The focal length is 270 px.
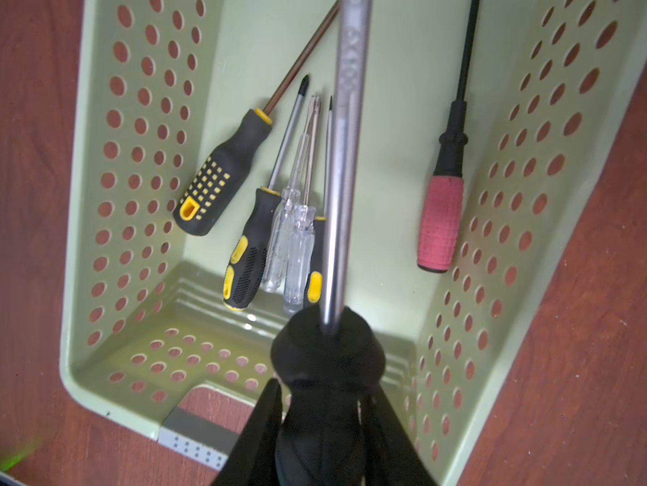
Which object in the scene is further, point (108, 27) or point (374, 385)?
point (108, 27)

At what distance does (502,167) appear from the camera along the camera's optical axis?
144mm

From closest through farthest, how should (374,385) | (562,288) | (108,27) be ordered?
1. (374,385)
2. (108,27)
3. (562,288)

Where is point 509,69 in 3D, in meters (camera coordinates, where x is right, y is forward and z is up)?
(0.111, 0.159, 0.096)

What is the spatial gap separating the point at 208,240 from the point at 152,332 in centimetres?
7.5

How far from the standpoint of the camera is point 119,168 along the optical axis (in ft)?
0.492

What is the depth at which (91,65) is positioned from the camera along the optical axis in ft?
0.405

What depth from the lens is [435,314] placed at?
17.8 centimetres

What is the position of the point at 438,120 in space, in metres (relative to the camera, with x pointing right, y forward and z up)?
(0.073, 0.171, 0.073)

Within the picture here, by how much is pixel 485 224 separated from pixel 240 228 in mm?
163

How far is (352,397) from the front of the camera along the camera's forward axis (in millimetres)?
75

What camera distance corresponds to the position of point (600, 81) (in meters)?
0.095

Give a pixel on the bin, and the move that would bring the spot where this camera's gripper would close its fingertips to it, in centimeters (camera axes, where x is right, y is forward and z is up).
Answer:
[87,168], offset (-11.8, 3.9, 8.4)

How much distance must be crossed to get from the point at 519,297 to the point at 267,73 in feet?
0.622

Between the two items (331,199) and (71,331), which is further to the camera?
(71,331)

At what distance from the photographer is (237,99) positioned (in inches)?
7.56

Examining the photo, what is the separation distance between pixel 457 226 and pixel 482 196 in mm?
21

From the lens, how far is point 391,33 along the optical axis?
0.550ft
